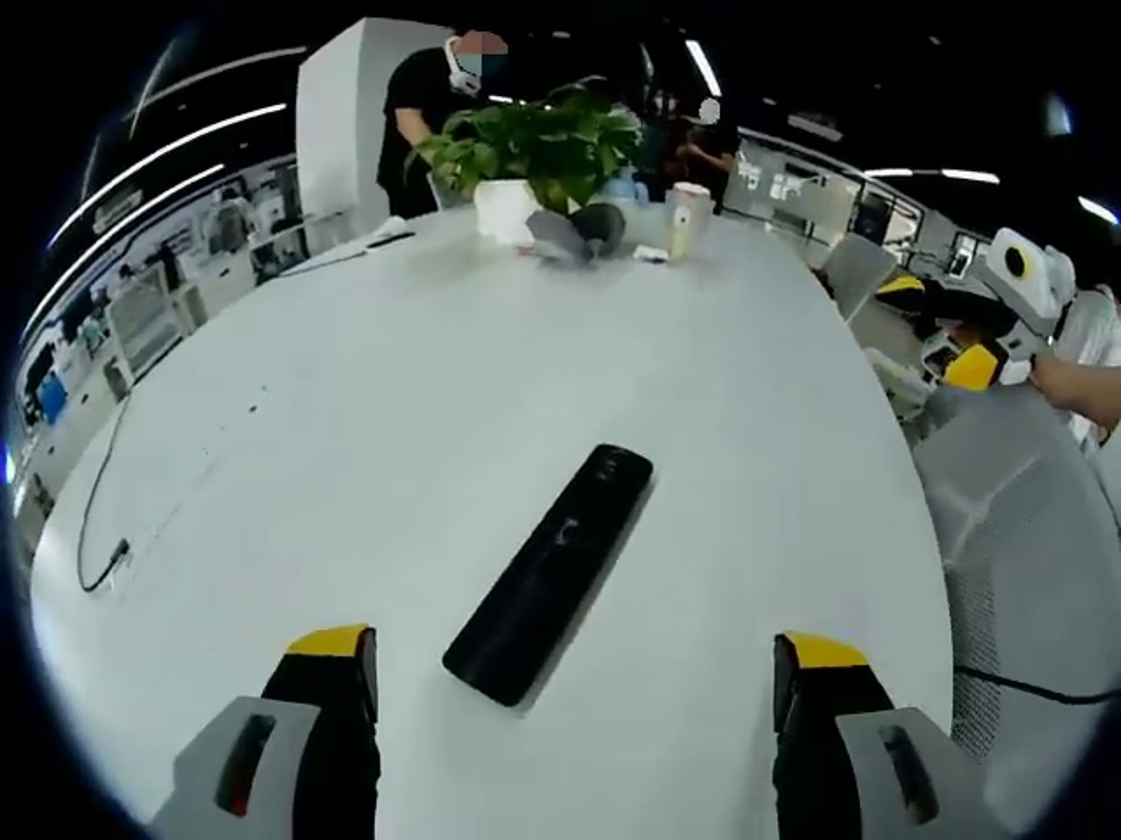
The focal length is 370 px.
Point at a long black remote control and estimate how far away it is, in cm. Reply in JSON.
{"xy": [552, 569], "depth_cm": 16.3}
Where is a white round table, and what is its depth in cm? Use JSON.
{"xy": [351, 401], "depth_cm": 25.7}
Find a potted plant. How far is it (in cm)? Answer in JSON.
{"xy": [535, 147], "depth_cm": 39.5}
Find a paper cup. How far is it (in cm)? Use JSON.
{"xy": [689, 217], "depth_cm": 48.1}
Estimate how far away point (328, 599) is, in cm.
14.8
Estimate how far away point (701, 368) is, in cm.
31.3
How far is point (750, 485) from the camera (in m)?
0.220
